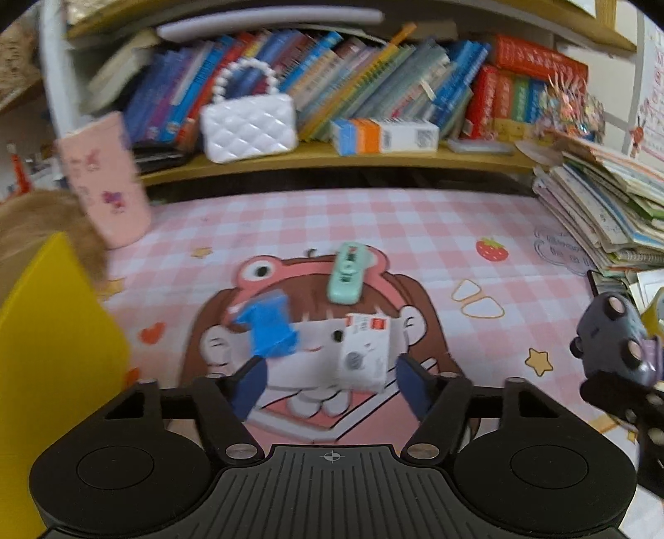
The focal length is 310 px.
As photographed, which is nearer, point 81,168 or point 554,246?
point 81,168

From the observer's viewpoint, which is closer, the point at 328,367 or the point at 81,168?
the point at 328,367

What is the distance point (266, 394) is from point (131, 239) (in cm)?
28.5

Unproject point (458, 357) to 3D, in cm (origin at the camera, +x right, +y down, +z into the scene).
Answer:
(9.0, 5.2, 20.8)

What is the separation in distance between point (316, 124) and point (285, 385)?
373 millimetres

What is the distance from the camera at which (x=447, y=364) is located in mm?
204

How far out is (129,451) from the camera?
0.05m

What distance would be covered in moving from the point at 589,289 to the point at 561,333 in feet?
0.31

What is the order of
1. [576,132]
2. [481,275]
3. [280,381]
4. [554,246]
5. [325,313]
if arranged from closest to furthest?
[280,381]
[325,313]
[481,275]
[554,246]
[576,132]

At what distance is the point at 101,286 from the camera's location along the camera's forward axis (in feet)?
0.90

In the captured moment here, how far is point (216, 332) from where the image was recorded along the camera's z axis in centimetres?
23.1

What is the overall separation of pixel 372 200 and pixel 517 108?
0.38 metres

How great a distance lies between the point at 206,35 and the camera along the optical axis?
31.1 cm

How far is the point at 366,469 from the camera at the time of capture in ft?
0.18

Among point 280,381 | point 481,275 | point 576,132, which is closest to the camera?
point 280,381

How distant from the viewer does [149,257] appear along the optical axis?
1.014ft

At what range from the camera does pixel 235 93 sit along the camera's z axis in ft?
1.19

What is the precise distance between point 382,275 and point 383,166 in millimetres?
238

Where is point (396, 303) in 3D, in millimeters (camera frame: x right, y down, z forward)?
(51, 15, 248)

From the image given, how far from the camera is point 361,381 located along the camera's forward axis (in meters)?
0.19

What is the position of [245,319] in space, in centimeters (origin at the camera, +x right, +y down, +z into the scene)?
(-6.3, 2.4, 21.3)

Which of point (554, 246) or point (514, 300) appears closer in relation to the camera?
point (514, 300)

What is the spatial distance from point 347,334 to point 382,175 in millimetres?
305
